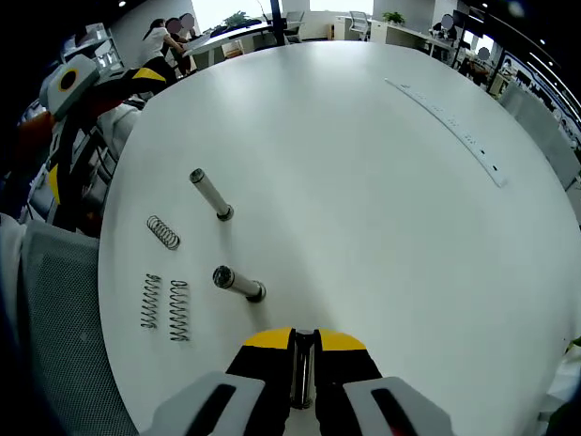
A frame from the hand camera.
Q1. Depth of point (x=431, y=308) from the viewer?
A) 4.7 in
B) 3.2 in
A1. A)

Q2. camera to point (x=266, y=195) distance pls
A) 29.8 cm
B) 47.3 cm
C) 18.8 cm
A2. C)

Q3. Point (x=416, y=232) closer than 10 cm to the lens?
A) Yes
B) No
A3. B)

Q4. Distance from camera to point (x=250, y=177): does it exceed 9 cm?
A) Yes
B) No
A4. A)

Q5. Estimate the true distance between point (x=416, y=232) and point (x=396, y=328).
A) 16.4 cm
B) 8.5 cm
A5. B)

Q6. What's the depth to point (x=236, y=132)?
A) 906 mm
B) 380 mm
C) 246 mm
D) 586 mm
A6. C)

